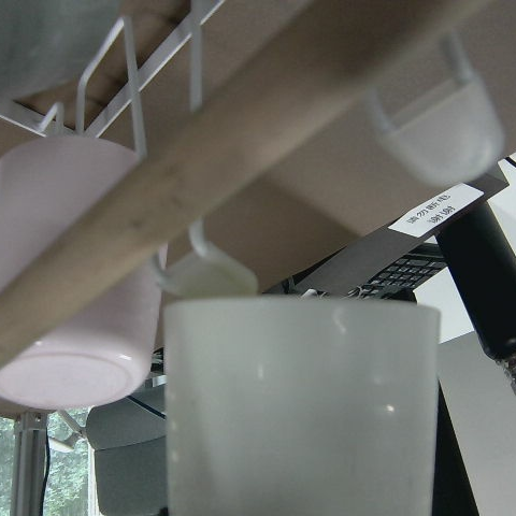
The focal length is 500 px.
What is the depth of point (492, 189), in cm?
46.3
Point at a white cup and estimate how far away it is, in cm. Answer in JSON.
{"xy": [301, 400], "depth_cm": 9.3}
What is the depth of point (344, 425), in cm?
9.4
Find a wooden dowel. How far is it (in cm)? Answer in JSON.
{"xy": [313, 70], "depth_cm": 6.1}
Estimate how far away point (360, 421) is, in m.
0.095
